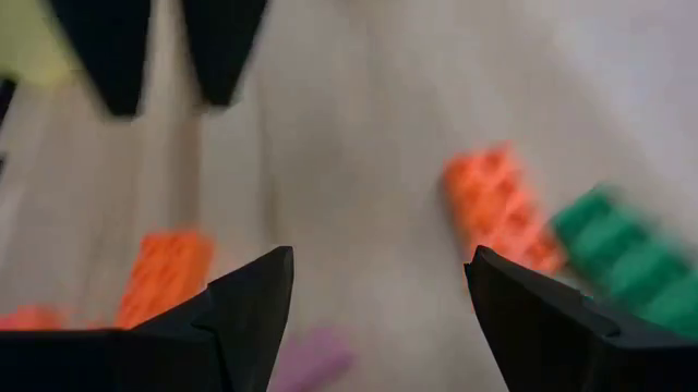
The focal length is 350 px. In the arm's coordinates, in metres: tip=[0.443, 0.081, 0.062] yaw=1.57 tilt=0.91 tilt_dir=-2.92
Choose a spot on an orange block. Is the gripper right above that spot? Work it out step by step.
Orange block: at (170, 270)
Where the gripper would land: (410, 304)
Offset right in the picture ≈ -0.114 m
Offset up in the picture ≈ 0.017 m
Picture right, in the arm's axes = (cos(yaw), sin(yaw)) = (cos(1.57), sin(1.57)) = (0.001, 1.000)
Picture up, in the arm's axes = (-sin(yaw), cos(yaw)) = (-1.000, 0.001)
Move = offset right × picture right + offset up × picture up = -0.114 × (0.001, 1.000) + 0.017 × (-1.000, 0.001) = (-0.017, -0.114) m
Target = tip + move = (0.443, 0.081) + (-0.017, -0.114) = (0.426, -0.033) m
Length of the move = √((-0.017)² + (-0.114)²) = 0.115 m
Lined up (within 0.02 m)? 0.115 ≥ 0.02, so no
